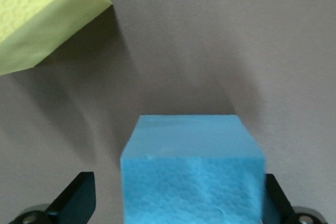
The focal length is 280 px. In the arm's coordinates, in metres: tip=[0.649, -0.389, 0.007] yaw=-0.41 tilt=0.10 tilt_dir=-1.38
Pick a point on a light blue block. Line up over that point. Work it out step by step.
Light blue block: at (192, 189)
Spot straight below the gripper: (176, 189)
Gap right in the picture ≈ 0.008 m
Gap up in the picture ≈ 0.027 m
Picture right, in the arm's axes = (cos(yaw), sin(yaw)) = (cos(-0.41), sin(-0.41)) = (0.917, -0.399)
Picture up, in the arm's axes = (-sin(yaw), cos(yaw)) = (0.399, 0.917)
Move = gap right × picture right + gap up × picture up = 0.008 × (0.917, -0.399) + 0.027 × (0.399, 0.917) = (0.018, 0.022) m
Goal = tip + move = (0.649, -0.389) + (0.018, 0.022) = (0.667, -0.367) m
Length of the move = √(0.018² + 0.022²) = 0.028 m
Lined up before moving (within 0.02 m)? 0.028 ≥ 0.02, so no
